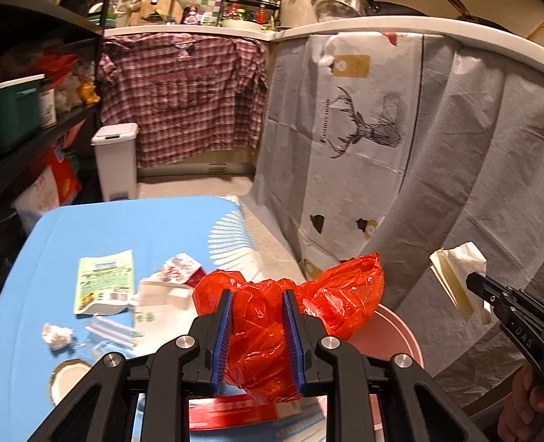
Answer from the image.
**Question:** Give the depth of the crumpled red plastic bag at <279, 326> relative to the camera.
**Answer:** Looks like 111 millimeters.

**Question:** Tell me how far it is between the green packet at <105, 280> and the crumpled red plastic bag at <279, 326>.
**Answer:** Estimated: 306 millimeters.

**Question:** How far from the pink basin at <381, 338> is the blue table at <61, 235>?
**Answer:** I get 659 millimeters.

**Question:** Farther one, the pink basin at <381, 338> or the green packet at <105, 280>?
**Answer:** The more distant is the pink basin.

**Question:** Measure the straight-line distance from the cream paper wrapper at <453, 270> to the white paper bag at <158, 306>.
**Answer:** Estimated: 320 millimeters.

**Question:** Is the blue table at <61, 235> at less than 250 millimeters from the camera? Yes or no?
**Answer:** No

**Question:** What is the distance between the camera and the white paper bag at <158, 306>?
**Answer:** 234 millimeters.

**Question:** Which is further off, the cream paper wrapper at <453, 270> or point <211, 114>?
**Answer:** point <211, 114>

